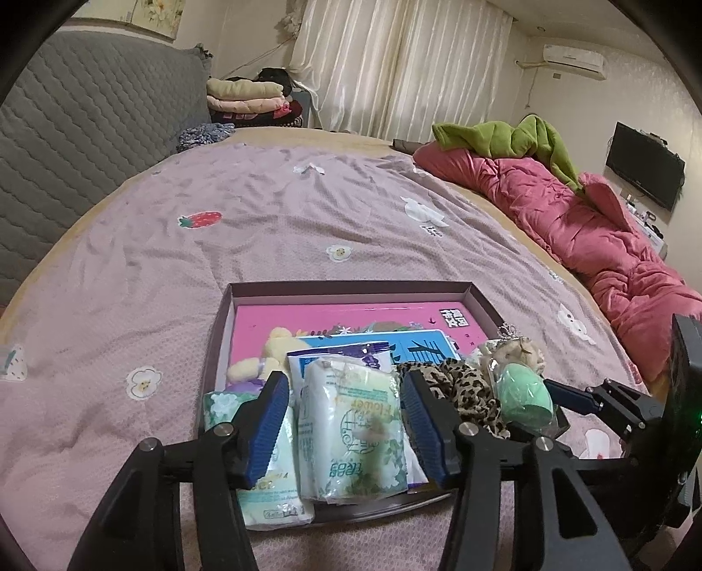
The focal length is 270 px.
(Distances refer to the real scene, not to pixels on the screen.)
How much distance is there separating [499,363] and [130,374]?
327mm

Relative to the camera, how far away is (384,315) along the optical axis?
0.301m

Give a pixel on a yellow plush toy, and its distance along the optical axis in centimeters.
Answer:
[263,359], 18.8 centimeters

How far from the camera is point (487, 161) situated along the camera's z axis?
79.7 centimetres

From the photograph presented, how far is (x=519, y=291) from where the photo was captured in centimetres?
38.4

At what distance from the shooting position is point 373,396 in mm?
142

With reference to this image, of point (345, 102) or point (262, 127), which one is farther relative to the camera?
point (345, 102)

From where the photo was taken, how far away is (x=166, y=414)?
0.167 m

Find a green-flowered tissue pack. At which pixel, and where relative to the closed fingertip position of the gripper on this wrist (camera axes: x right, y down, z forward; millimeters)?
(219, 406), offset (-69, 18, -6)

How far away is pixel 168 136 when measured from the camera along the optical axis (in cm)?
74.2

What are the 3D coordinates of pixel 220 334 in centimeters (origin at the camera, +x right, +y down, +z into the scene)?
(-11.5, 2.5, 22.2)

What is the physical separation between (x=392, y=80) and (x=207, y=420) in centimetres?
289.2

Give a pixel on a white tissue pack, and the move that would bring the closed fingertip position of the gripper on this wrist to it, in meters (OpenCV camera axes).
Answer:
(351, 426), offset (0.001, 0.024, -0.006)

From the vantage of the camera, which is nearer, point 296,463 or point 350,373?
point 296,463

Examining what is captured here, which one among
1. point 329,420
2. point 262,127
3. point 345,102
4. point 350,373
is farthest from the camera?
point 345,102

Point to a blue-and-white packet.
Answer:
[338, 361]

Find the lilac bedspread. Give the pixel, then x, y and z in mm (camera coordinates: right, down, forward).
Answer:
(263, 229), at (-130, -118, 383)

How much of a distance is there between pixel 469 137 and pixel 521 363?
3.054 feet

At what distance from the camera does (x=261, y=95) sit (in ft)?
3.993

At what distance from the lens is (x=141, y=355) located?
0.193 metres

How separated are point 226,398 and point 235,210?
1.245ft

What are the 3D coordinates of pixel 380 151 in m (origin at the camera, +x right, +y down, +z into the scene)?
(0.141, -0.695, 1.059)
